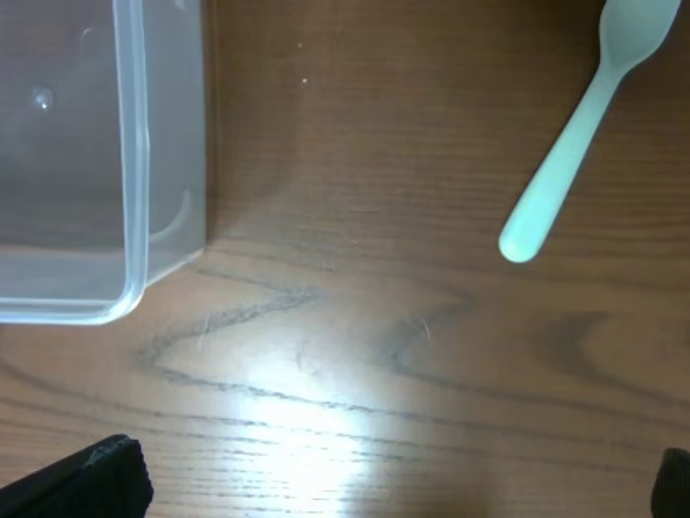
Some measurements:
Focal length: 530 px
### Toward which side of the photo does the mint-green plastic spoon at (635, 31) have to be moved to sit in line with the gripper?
Left

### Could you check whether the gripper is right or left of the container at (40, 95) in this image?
Right

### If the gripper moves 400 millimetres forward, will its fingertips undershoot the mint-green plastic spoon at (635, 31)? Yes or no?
No

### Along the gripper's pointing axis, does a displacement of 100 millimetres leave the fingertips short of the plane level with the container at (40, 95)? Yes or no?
Yes

